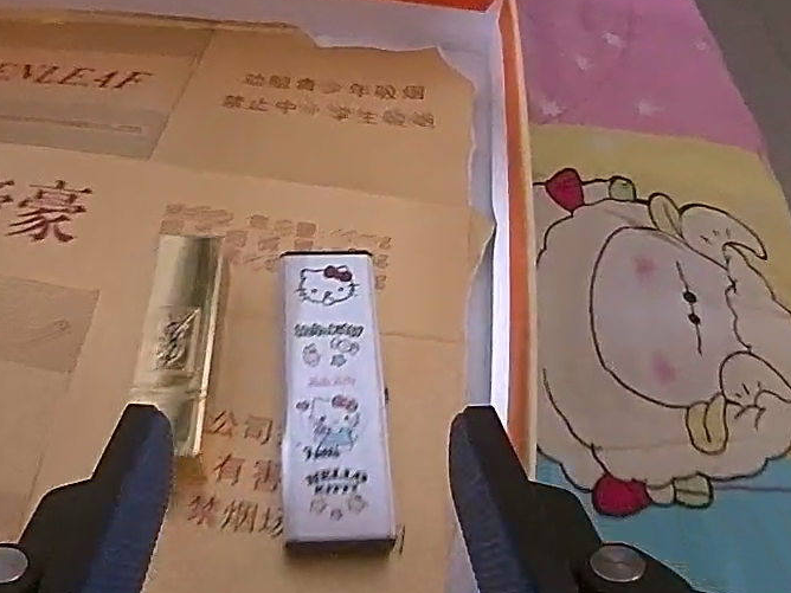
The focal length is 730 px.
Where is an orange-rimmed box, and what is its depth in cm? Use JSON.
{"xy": [513, 181], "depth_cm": 20.0}
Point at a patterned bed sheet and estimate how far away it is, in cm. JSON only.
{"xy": [662, 322], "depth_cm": 20.0}
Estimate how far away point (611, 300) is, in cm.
20.6
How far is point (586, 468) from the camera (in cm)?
17.2
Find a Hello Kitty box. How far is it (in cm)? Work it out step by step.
Location: (338, 399)
Edges: (284, 404), (386, 399)
Apparent size = √((386 - 284)² + (404 - 399)²) = 102 px
Real size ≈ 2.4 cm
Distance from the camera = focal length × real size / apparent size = 730 × 2.4 / 102 = 17.2 cm
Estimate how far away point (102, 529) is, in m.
0.084
